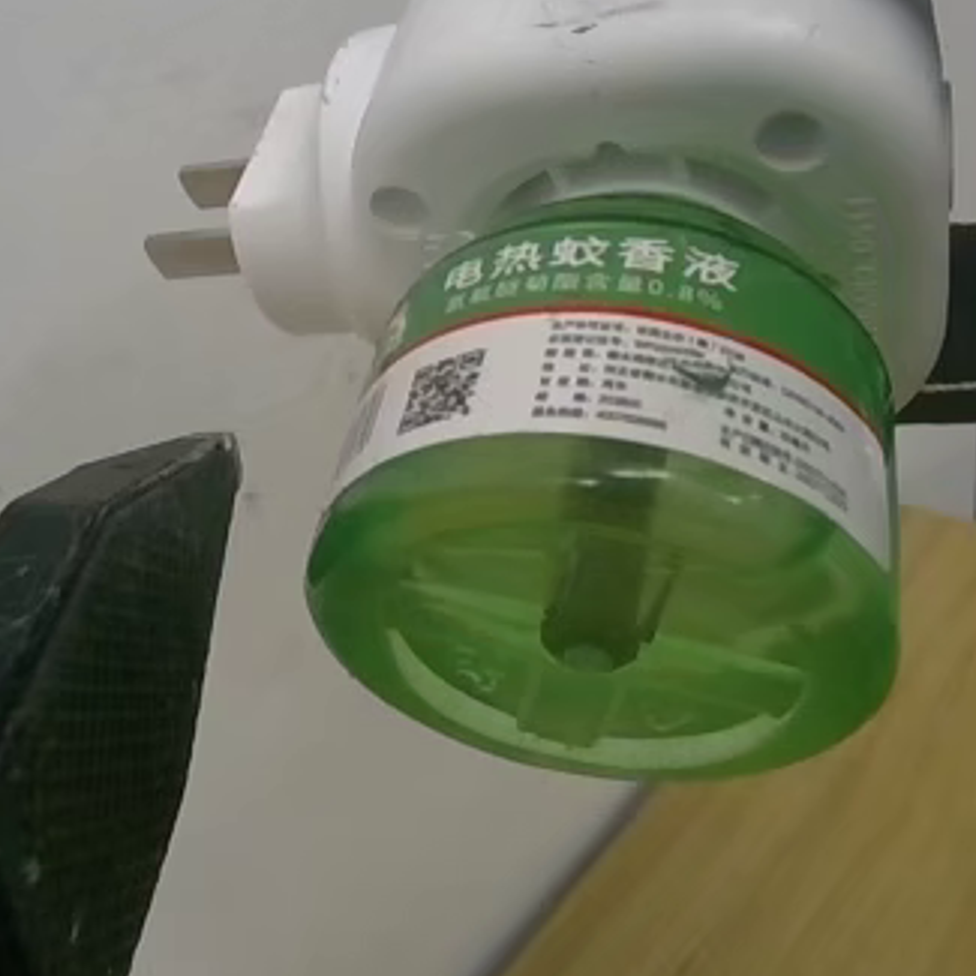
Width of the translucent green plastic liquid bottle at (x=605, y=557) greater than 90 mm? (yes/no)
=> no
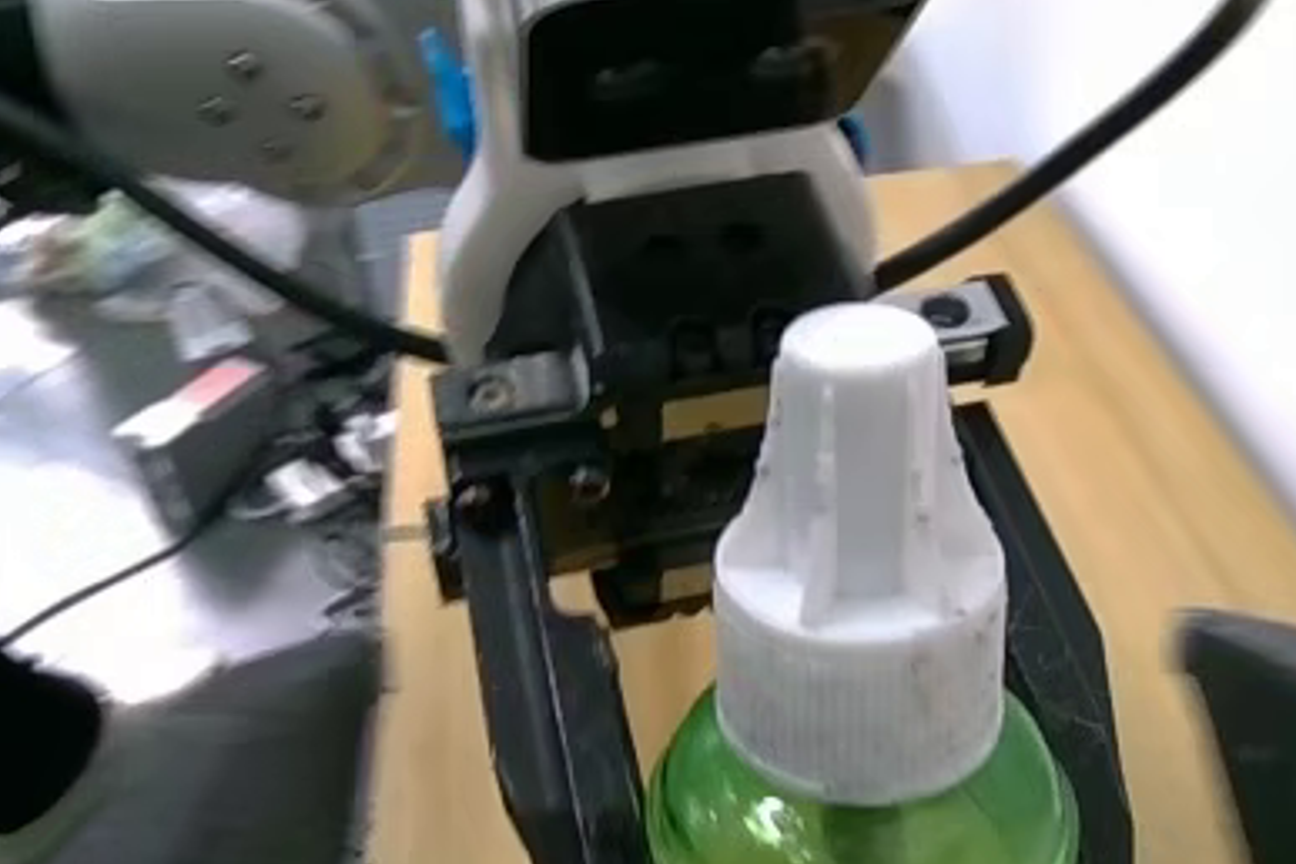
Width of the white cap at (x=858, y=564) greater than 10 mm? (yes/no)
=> yes
